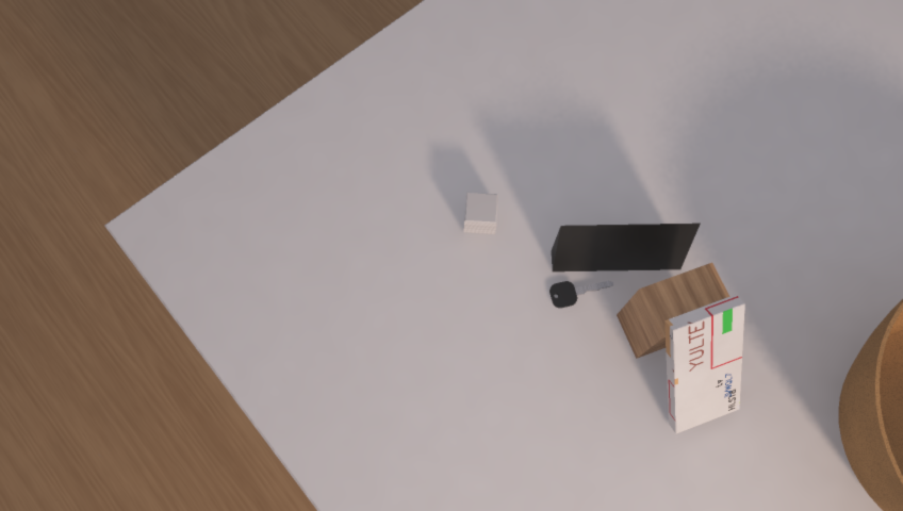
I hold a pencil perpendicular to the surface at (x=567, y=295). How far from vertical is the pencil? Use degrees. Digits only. 0
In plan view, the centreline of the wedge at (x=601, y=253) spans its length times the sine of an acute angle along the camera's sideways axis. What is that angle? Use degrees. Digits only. 90
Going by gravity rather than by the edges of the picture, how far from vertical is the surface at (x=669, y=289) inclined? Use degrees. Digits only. 90
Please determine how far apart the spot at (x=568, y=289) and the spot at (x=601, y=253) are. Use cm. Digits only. 4.2
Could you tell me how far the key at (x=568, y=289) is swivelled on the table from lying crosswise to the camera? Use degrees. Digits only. 12
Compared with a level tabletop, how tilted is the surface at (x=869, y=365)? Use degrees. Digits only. 80
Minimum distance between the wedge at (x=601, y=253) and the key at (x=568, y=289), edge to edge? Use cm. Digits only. 1.0
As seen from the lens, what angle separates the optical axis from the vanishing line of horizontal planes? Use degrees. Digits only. 71
